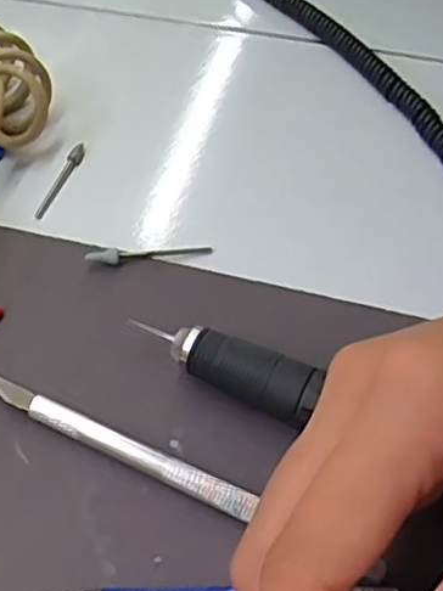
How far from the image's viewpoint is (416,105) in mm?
344

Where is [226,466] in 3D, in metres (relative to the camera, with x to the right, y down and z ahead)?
(0.001, 0.052, 0.241)

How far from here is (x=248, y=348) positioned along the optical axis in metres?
0.25

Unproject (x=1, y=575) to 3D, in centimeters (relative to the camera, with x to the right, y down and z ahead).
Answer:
(-6.2, 7.8, 21.5)

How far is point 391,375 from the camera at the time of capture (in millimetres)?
155

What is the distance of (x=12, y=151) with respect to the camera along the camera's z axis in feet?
1.07

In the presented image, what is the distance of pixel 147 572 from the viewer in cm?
21.9

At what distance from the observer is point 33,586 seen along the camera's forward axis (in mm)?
213

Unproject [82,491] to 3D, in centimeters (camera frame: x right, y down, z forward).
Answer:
(-4.3, 5.9, 23.3)

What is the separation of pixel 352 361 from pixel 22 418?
12.0cm

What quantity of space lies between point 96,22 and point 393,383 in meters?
0.33

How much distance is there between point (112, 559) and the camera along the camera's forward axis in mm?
221

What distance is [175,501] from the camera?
23.2 centimetres

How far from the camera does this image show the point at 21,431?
0.24 metres
